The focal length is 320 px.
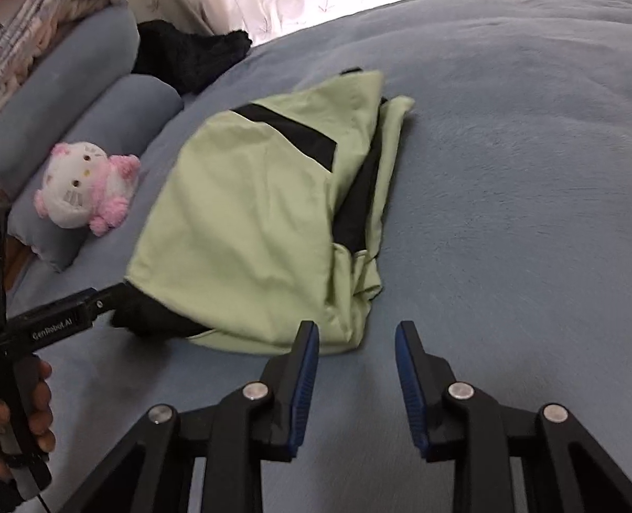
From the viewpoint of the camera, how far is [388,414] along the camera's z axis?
151mm

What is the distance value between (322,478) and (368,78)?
33.2cm

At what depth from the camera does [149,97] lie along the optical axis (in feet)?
2.242

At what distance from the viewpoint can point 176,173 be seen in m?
0.354

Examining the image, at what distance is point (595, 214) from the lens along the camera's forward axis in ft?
0.488

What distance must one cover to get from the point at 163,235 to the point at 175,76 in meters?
0.751

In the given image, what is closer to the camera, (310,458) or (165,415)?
(165,415)

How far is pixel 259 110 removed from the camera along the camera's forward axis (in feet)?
1.200

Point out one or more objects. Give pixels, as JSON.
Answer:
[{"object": "folded blanket", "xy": [40, 22]}]

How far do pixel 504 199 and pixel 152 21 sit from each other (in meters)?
1.153

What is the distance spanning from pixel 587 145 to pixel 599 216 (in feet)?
0.252

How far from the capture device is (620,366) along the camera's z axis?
0.099 m

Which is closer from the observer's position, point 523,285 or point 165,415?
point 165,415

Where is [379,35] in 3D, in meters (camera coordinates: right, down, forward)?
(0.105, -0.407, 0.481)

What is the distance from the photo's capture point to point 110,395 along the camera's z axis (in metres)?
0.255

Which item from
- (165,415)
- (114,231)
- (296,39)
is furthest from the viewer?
(296,39)

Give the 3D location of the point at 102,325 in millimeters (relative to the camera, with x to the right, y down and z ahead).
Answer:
(-270, 87, 332)

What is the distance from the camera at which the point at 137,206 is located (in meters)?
0.487
